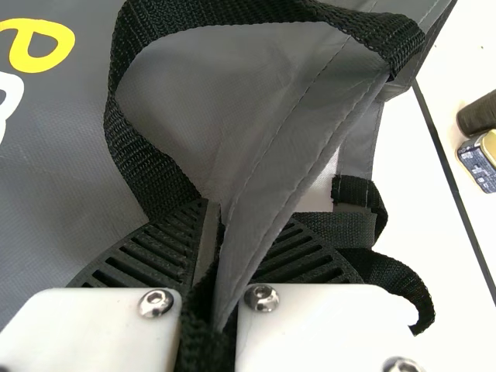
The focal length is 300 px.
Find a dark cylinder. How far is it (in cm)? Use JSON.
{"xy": [476, 118], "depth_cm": 48.6}
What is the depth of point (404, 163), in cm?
44.5
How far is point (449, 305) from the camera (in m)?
0.397
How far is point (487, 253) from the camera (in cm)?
43.6
